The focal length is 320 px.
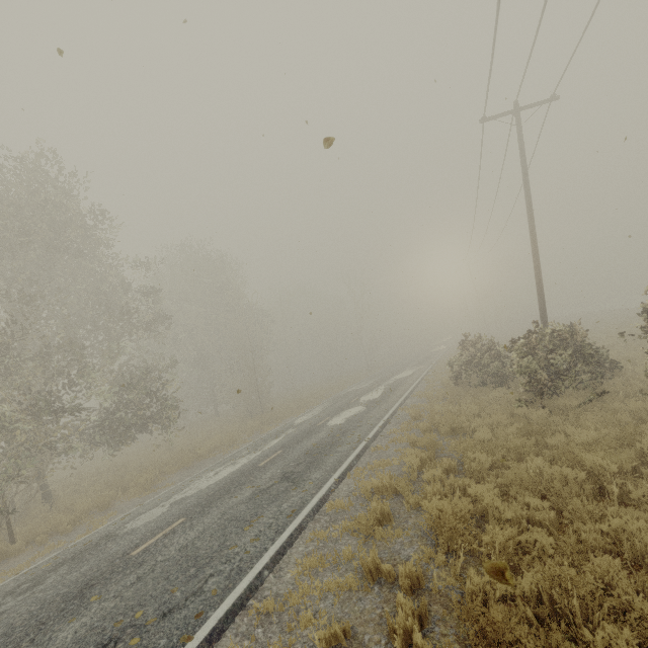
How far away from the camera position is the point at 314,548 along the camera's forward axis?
20.9 feet

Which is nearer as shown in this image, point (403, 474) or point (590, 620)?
point (590, 620)

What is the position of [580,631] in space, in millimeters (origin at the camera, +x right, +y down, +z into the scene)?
(2565, 3071, 3238)

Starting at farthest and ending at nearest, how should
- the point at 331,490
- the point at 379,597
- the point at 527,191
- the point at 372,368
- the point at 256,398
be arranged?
the point at 372,368
the point at 256,398
the point at 527,191
the point at 331,490
the point at 379,597

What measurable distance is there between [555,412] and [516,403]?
130cm

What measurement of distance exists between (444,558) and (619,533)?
104 inches

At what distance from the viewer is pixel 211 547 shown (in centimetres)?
695

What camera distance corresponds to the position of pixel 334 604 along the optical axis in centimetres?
477

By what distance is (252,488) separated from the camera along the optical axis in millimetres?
9805

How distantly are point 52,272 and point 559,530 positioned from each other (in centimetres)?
2146

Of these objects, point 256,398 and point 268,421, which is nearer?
point 268,421

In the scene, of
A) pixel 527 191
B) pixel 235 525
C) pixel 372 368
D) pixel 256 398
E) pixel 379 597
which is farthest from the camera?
pixel 372 368

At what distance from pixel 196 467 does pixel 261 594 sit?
11.6m

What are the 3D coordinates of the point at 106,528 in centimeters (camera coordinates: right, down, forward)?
(-665, 625, 992)

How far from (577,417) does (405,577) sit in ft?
24.3

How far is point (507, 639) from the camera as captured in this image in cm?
320

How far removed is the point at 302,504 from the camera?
8.05 m

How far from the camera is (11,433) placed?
11.4 meters

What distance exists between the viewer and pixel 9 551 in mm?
10211

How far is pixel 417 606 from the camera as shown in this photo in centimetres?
440

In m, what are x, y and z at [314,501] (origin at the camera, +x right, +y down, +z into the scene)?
(-0.24, 4.43, 8.08)

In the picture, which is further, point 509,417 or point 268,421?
point 268,421
